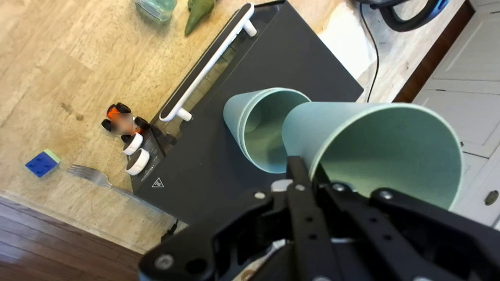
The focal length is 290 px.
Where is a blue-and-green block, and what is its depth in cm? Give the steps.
Location: (45, 160)
Endpoints: (37, 155), (49, 171)
Size in pixels = √((49 - 37)² + (171 - 155)²) = 20 px
Actual size ≈ 3.3 cm
Distance = focal length · actual size / size in pixels = 290 · 3.3 / 20 = 47.9 cm
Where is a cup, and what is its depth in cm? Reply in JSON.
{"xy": [381, 144], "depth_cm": 21.5}
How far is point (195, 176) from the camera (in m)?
0.42
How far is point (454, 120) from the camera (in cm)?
160.3
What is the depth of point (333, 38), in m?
0.66
